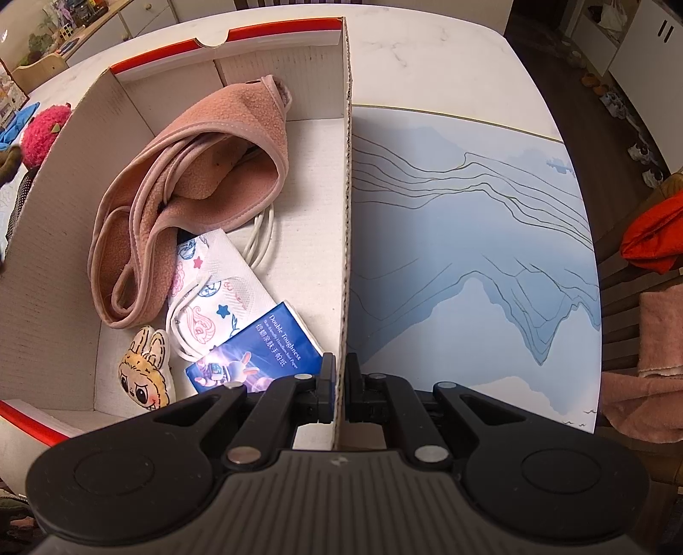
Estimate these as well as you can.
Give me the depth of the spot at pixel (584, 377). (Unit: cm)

16.0

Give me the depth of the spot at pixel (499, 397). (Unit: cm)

16.3

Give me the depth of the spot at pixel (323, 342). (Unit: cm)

18.2

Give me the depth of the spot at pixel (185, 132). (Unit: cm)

14.9

